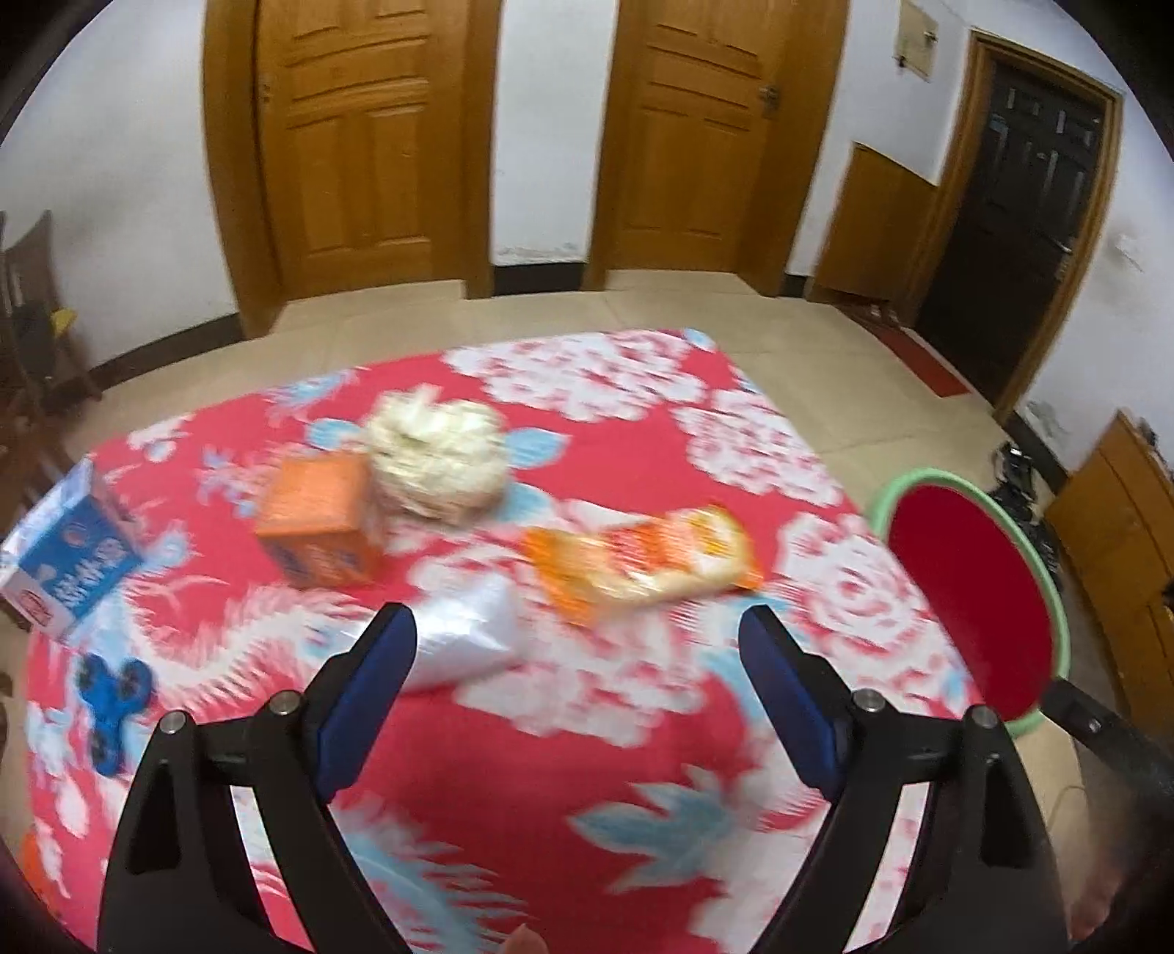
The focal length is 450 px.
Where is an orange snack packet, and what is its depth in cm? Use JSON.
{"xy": [698, 551], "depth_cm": 19.1}
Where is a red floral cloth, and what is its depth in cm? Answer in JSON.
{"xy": [609, 793], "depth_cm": 14.0}
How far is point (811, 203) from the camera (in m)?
1.532
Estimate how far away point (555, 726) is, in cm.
15.7
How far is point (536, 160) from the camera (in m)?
1.204
